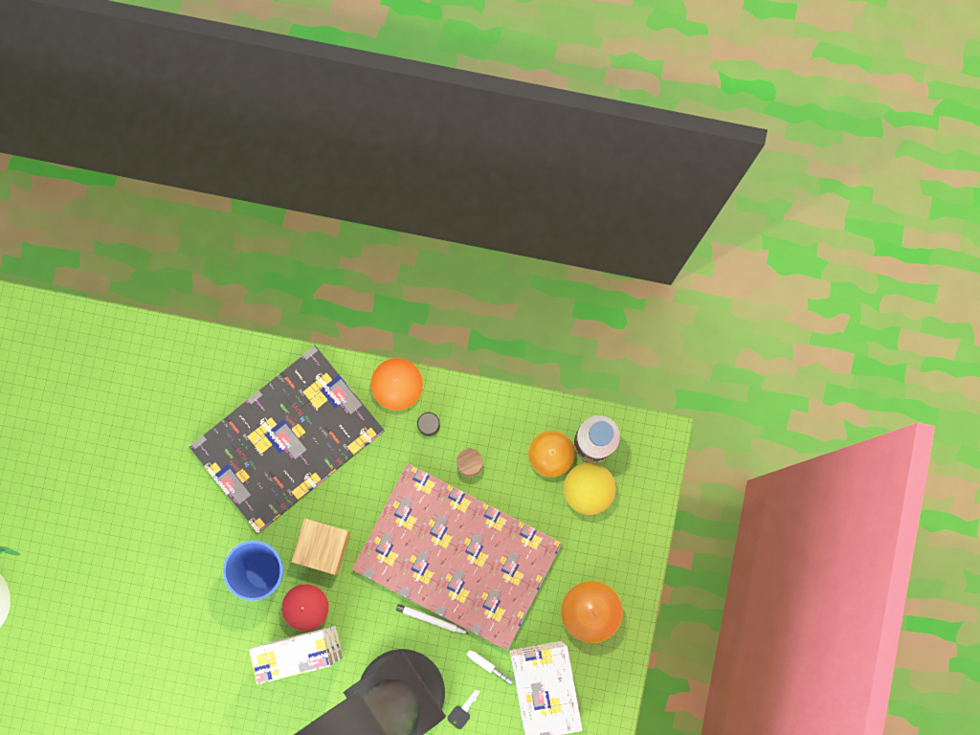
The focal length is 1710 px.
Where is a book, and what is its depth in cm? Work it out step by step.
Pixel: (456, 556)
Opposite edges: (380, 516), (534, 596)
Size in pixels = sqrt((534 - 380)^2 + (596 - 516)^2) = 174 px
Real size ≈ 22.2 cm
Depth = focal length * real size / size in pixels = 1710 * 22.2 / 174 = 218.2 cm
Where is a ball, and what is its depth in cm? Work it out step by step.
Pixel: (590, 488)
Opposite edges: (589, 462), (589, 514)
Size in pixels = 514 - 462 = 52 px
Real size ≈ 6.5 cm
Depth = focal length * real size / size in pixels = 1710 * 6.5 / 52 = 213.8 cm
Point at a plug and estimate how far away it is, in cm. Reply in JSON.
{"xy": [488, 666], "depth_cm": 218.1}
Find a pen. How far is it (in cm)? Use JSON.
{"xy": [430, 619], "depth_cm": 218.9}
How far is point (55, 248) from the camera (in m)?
3.193
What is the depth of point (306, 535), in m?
2.153
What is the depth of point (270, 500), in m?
2.202
